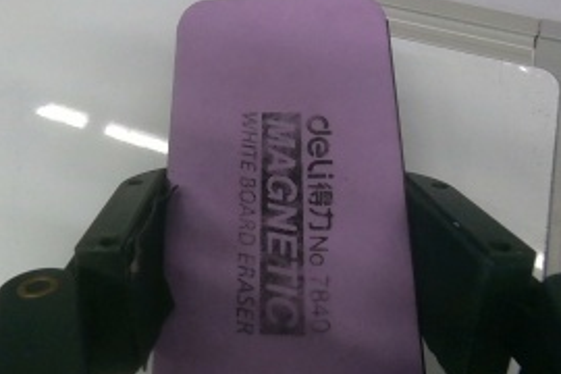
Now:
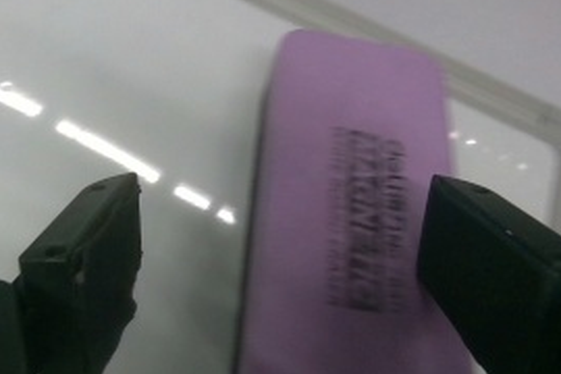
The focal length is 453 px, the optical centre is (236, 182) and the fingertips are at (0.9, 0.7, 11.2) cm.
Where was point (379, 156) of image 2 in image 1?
[300, 140]
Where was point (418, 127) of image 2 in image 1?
[354, 94]
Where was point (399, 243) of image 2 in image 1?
[325, 246]
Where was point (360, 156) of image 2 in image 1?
[276, 145]
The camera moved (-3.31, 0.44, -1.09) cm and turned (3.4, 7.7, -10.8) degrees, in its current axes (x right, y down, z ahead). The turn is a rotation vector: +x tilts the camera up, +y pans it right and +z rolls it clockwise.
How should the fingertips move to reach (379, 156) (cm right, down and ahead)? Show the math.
Match in image 1: (300, 140)
Lens distortion: small
With the camera's turn undone = (300, 140) rotated by (-3.4, -7.7, 10.8) degrees = (243, 174)
Parallax in x = 243 - 379 = -136 px
Pixels from centre = 243 - 236 = 7 px
Depth = (focal length * move right - pixels from centre * move ahead) / parallax = (453 * (-3.31) - 7 * (-1.09)) / (-136) = (-1499.43 - (-7.63)) / (-136) = -1491.8 / (-136) = 11.0 cm
Right of the camera = (x - centre x) * depth / focal length = (379 - 236) * 11.0 / 453 = 3.5 cm
Down from the camera = (y - centre y) * depth / focal length = (156 - 182) * 11.0 / 453 = -0.6 cm
Offset = (right, down, depth) - fingertips = (3.5, -0.6, 11.0) - (0.9, 0.7, 11.2) = (2.6, -1.3, -0.2) cm
Between the fingers? maybe
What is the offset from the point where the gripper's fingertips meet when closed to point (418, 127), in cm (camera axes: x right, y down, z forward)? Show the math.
Match in image 1: (354, 94)
Lens distortion: small
With the camera's turn undone = (354, 94) rotated by (-3.4, -7.7, 10.8) degrees = (302, 141)
Parallax in x = 302 - 418 = -116 px
Pixels from centre = 302 - 236 = 66 px
Depth = (focal length * move right - pixels from centre * move ahead) / parallax = (453 * (-3.31) - 66 * (-1.09)) / (-116) = (-1499.43 - (-71.94)) / (-116) = -1427.49 / (-116) = 12.3 cm
Right of the camera = (x - centre x) * depth / focal length = (418 - 236) * 12.3 / 453 = 4.9 cm
Down from the camera = (y - centre y) * depth / focal length = (127 - 182) * 12.3 / 453 = -1.5 cm
Offset = (right, down, depth) - fingertips = (4.9, -1.5, 12.3) - (0.9, 0.7, 11.2) = (4.0, -2.2, 1.1) cm
Between the fingers? no
